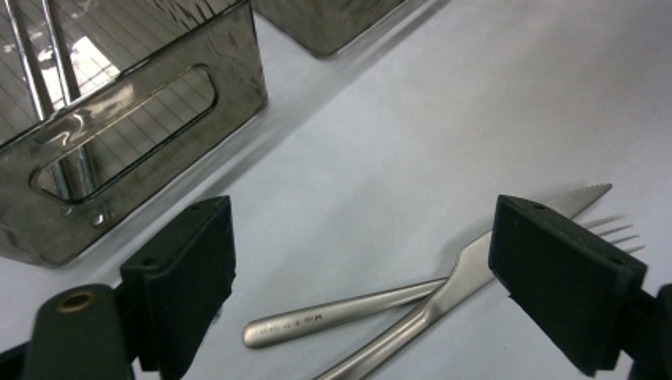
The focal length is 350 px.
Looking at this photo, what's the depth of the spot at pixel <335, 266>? About 176 millimetres.
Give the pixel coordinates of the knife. <474, 265>
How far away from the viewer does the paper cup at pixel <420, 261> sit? I can't tell, because I don't see any paper cup.
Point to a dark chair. I can't tell, because I don't see any dark chair.
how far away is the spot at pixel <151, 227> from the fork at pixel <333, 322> Around 108 millimetres, point to point.
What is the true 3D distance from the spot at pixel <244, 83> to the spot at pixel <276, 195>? Roughly 63 millimetres in a straight line.
